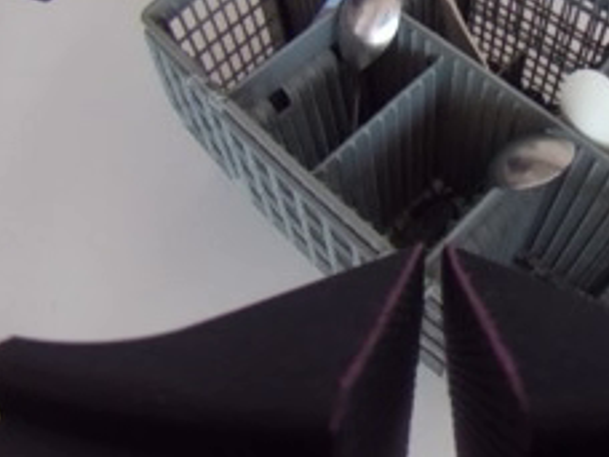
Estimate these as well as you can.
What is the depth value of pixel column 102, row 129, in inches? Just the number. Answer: 14.7
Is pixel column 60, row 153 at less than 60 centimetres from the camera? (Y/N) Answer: Y
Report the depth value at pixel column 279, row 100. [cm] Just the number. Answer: 24.7
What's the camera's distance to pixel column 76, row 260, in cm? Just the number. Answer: 33.9
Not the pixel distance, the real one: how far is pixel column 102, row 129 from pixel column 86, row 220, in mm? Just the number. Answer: 62
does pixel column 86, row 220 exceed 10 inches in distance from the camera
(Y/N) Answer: Y
